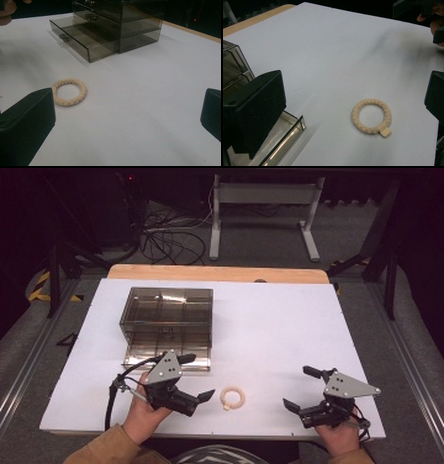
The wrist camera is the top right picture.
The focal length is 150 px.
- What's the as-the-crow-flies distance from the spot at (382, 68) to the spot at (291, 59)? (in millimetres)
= 190
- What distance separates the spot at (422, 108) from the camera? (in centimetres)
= 21.8
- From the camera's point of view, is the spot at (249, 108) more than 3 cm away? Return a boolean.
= True
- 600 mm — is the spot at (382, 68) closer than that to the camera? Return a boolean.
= True
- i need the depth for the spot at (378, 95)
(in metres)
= 0.242
